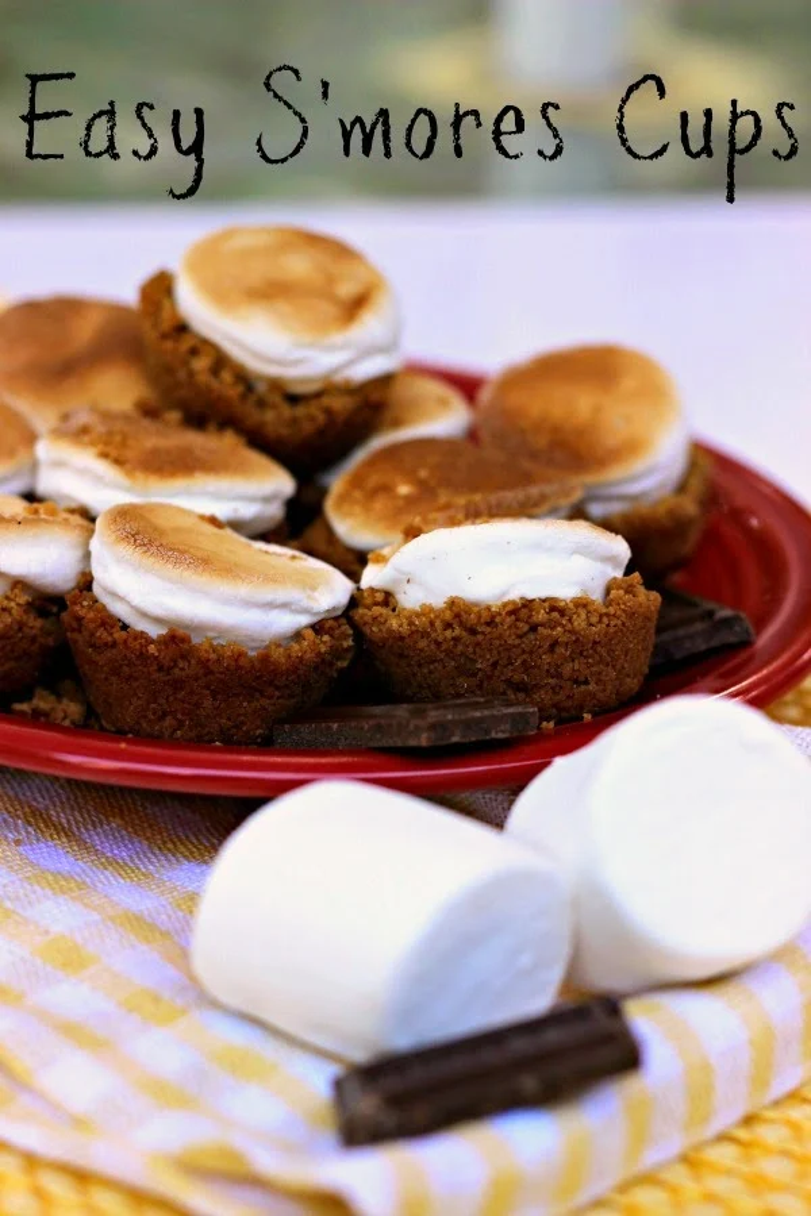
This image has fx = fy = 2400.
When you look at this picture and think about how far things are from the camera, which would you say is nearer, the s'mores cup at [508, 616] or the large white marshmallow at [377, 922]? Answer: the large white marshmallow
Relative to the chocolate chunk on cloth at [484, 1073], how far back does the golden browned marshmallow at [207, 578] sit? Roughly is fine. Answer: 5 centimeters
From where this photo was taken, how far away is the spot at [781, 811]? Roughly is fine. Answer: 29 centimeters
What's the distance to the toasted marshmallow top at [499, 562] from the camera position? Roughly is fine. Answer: 32 centimeters
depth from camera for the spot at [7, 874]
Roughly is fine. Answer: 31 centimeters
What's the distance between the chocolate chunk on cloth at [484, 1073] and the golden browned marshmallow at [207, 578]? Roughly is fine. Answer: 8 centimeters
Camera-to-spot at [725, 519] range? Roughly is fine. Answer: 40 centimeters
